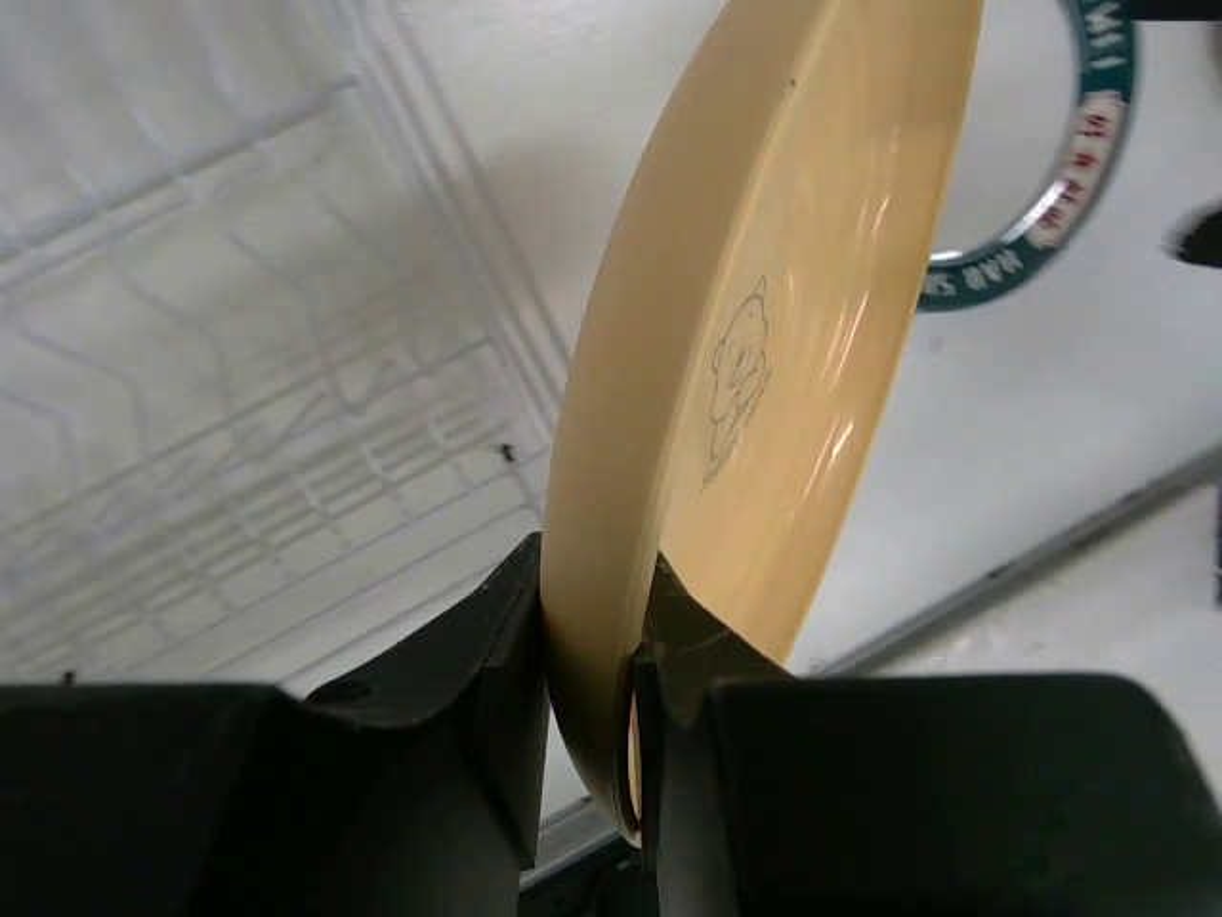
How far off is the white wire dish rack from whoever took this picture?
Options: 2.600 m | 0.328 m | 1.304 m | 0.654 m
0.328 m
